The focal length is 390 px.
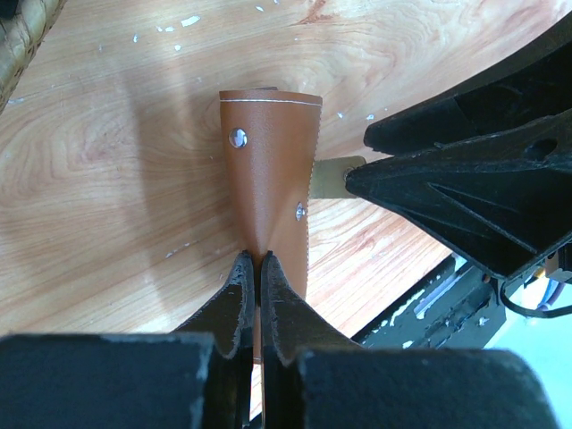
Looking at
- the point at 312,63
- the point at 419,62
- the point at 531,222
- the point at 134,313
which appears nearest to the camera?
the point at 531,222

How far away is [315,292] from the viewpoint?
24.0cm

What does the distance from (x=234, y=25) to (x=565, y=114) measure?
136 mm

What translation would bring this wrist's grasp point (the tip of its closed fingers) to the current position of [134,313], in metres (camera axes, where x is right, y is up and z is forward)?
(-0.058, -0.026, 0.022)

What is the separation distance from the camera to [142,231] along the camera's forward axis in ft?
0.55

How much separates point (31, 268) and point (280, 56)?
5.89 inches

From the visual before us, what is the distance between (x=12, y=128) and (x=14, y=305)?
0.07 meters

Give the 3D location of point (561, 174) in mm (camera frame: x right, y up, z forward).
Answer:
(90, 13, 130)

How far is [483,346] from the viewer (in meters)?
0.39

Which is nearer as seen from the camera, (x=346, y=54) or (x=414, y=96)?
(x=346, y=54)

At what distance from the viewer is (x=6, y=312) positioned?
0.14 meters

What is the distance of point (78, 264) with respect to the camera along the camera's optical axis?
15.3 cm

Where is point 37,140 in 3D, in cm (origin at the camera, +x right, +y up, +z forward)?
(-9.2, 2.7, 13.7)

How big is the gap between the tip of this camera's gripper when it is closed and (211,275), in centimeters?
5.3

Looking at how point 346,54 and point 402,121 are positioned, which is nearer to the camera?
point 402,121

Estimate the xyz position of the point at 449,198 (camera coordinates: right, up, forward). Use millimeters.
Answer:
(65, 6, 159)

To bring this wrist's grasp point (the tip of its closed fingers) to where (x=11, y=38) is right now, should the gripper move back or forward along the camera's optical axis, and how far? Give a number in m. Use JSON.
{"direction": "back", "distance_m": 0.069}

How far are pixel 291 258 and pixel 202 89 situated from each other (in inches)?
3.42

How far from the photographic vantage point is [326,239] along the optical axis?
23.9cm

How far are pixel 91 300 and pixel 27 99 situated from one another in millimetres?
83

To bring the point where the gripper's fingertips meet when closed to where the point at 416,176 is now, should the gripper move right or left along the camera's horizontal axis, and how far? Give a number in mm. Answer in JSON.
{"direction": "right", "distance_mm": 62}

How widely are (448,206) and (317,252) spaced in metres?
0.09

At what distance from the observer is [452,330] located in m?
0.35

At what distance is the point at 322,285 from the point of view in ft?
0.80

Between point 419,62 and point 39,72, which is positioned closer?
point 39,72

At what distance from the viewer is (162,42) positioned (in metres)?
0.16

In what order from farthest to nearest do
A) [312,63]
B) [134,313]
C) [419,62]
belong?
[419,62] > [312,63] > [134,313]
